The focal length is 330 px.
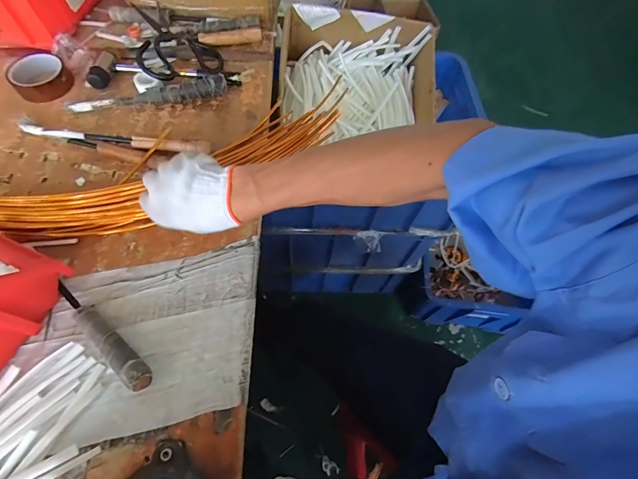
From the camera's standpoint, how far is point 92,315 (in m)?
0.39

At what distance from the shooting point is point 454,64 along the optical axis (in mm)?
925

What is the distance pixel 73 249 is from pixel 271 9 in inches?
24.35

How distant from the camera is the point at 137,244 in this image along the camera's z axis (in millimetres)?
458

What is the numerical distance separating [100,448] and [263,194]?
321mm

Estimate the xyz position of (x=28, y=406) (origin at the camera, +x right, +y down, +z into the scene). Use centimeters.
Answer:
(-31.7, 18.2, 35.0)

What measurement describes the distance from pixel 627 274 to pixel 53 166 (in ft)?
2.29

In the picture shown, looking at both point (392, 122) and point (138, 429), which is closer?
point (138, 429)

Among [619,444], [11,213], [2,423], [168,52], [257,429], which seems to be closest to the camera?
[619,444]

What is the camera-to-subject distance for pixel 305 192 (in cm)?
35.9

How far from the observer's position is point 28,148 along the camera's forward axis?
53.1cm

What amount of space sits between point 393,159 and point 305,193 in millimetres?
99

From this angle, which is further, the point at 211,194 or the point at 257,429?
the point at 257,429

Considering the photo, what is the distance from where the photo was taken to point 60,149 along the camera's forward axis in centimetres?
53.5

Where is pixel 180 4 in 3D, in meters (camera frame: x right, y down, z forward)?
(-0.294, -0.494, 0.693)

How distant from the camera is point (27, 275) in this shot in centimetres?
35.8

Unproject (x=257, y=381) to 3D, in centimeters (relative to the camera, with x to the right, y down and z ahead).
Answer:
(-21.2, 48.6, 111.6)

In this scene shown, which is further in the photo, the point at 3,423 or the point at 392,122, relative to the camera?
the point at 392,122

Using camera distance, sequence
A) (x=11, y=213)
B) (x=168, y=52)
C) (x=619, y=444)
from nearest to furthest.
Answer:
(x=619, y=444)
(x=11, y=213)
(x=168, y=52)

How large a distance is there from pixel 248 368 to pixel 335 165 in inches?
10.20

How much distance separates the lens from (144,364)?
0.36 m

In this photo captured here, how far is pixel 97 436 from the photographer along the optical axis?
1.137 feet

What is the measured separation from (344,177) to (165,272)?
10.72 inches
